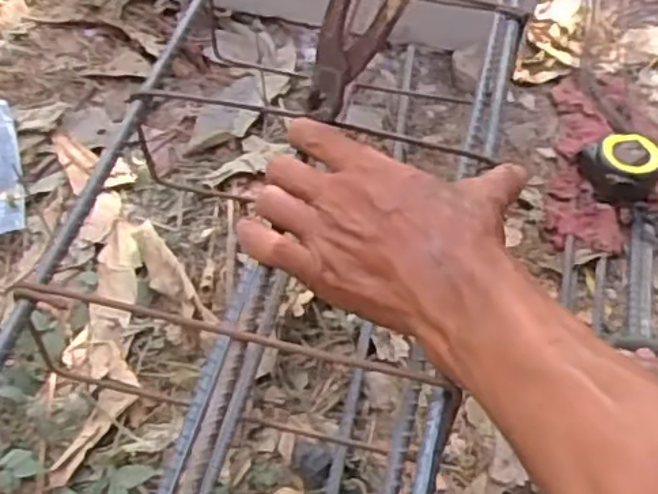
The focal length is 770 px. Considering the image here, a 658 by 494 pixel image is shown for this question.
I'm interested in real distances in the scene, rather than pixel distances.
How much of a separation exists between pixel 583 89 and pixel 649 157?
15.6 cm

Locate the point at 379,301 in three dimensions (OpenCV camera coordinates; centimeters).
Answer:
(2.6, 2.8, 40.2)

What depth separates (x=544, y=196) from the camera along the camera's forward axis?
2.693ft

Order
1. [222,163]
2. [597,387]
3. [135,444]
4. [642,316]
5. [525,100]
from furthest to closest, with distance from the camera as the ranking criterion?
[525,100], [222,163], [642,316], [135,444], [597,387]

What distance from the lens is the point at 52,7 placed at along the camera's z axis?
93.2 centimetres

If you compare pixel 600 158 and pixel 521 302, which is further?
pixel 600 158

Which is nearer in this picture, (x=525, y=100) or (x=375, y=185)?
(x=375, y=185)

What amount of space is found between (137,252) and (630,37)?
26.14 inches

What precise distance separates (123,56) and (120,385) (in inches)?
17.18

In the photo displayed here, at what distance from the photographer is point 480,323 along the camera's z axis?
1.139 feet

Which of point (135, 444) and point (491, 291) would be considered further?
point (135, 444)

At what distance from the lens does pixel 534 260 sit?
0.773 meters

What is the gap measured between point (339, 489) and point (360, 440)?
0.046 m

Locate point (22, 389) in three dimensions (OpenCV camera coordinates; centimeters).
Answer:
(-25.8, 12.0, 63.0)

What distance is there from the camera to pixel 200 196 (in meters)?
0.781

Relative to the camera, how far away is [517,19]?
568 mm

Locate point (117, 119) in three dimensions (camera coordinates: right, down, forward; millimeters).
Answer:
(-237, -144, 849)

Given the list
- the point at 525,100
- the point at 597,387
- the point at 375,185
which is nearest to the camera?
the point at 597,387

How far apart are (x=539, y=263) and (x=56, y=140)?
521 millimetres

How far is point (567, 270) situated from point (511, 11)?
29.0cm

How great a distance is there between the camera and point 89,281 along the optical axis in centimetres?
70.9

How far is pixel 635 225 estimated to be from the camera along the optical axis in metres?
0.799

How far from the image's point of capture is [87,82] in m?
0.878
